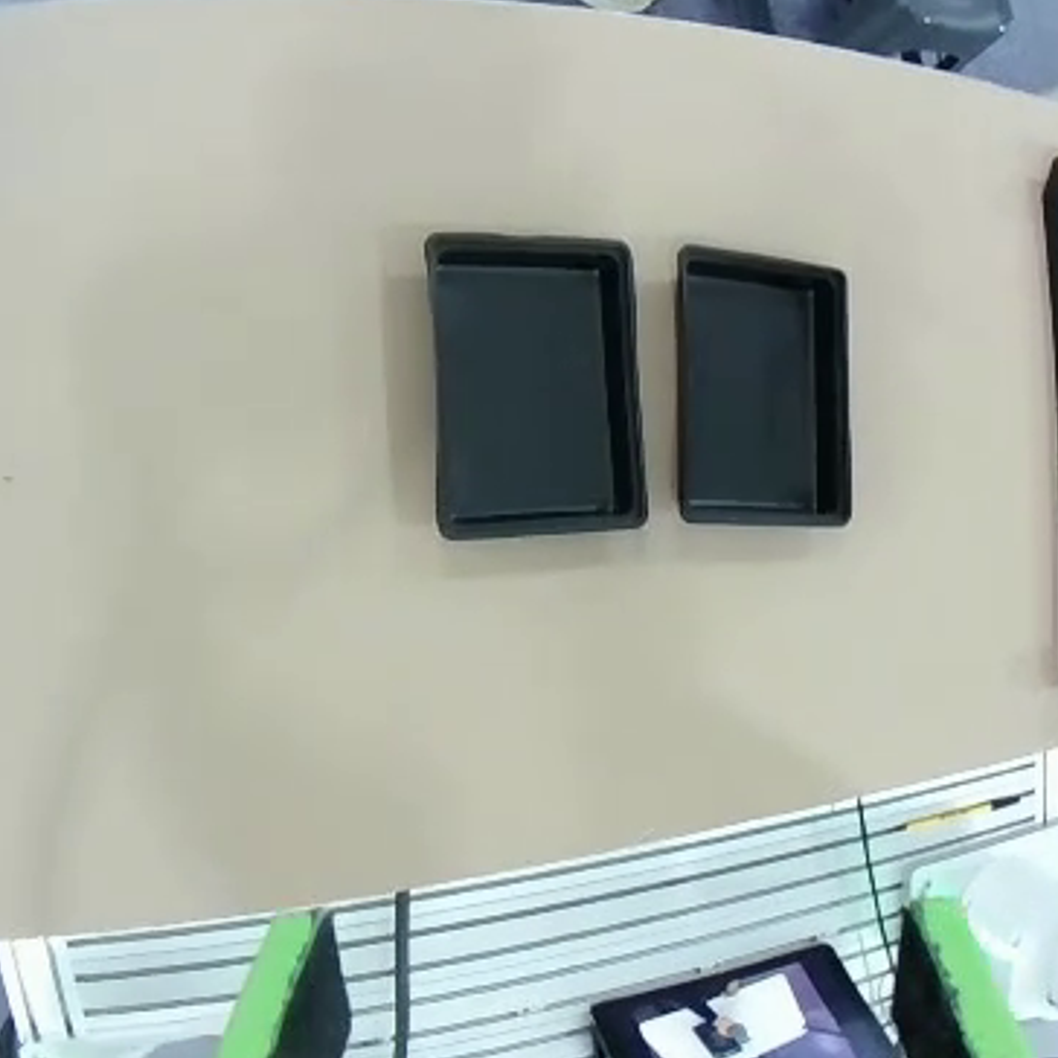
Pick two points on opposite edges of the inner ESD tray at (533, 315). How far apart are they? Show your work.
Actual span ≈ 13.0 cm
Edges: (437, 387), (634, 378)
Span in pixels = sqrt((634 - 437)^2 + (387 - 378)^2) = 197 px
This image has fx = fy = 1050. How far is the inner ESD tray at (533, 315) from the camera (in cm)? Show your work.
Depth = focal length * actual span / span in pixels = 1050 * 13.0 / 197 = 69.3 cm
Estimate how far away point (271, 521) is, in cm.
61.2
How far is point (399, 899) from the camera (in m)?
0.763
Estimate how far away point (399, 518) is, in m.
0.643
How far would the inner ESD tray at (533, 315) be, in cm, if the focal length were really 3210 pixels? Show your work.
Depth = focal length * actual span / span in pixels = 3210 * 13.0 / 197 = 211.8 cm
